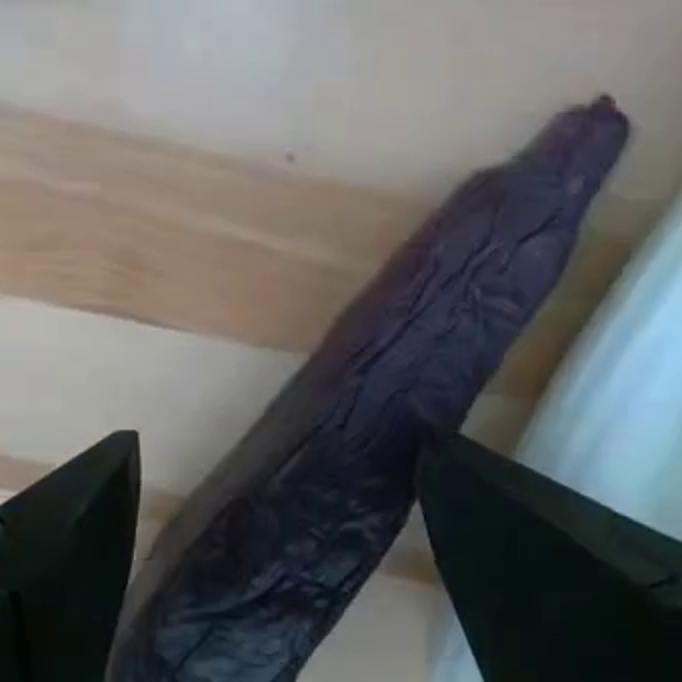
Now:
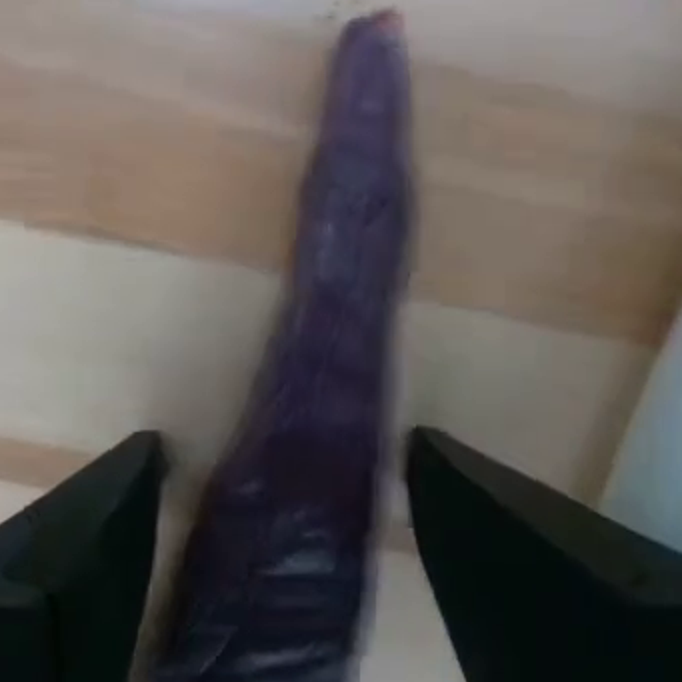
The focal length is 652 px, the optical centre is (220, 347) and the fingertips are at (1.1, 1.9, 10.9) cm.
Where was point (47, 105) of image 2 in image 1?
[86, 221]
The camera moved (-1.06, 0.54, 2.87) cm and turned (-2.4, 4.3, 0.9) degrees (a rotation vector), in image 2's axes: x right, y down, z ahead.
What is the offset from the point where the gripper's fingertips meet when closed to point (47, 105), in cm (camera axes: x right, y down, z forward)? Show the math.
In image 1: (86, 221)
Lens distortion: small
Corrected for the turn = (86, 221) rotated by (2.4, -4.3, -0.9) degrees = (30, 192)
Shift in y = 192 - 105 = 87 px
Pixels from centre = 192 - 347 = -155 px
Depth = (focal length * move down - pixels from centre * move ahead) / shift = (652 * 0.54 - (-155) * 2.87) / 87 = (352.08 - (-444.85)) / 87 = 796.93 / 87 = 9.2 cm
Right of the camera = (x - centre x) * depth / focal length = (47 - 220) * 9.2 / 652 = -2.4 cm
Down from the camera = (y - centre y) * depth / focal length = (105 - 347) * 9.2 / 652 = -3.4 cm
Offset = (right, down, depth) - fingertips = (-2.4, -3.4, 9.2) - (1.1, 1.9, 10.9) = (-3.5, -5.3, -1.7) cm
Between the fingers? no
